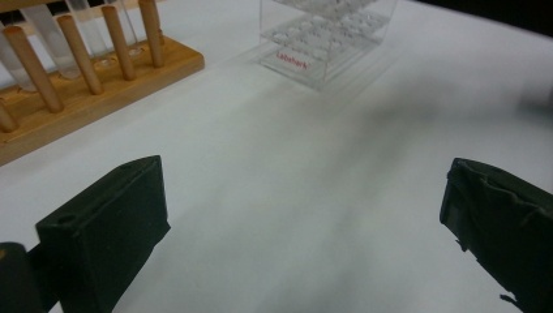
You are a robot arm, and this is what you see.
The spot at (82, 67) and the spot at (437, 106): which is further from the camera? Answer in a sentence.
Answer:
Of the spot at (82, 67) and the spot at (437, 106), the more distant from the viewpoint is the spot at (437, 106).
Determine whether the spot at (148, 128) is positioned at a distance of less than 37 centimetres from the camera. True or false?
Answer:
true
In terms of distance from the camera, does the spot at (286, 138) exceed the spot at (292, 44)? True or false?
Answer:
false
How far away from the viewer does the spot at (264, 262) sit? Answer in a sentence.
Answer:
Relative to the camera, the spot at (264, 262) sits at a depth of 15.6 centimetres.
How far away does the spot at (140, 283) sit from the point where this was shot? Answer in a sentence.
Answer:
The photo places the spot at (140, 283) at a depth of 14.4 centimetres.
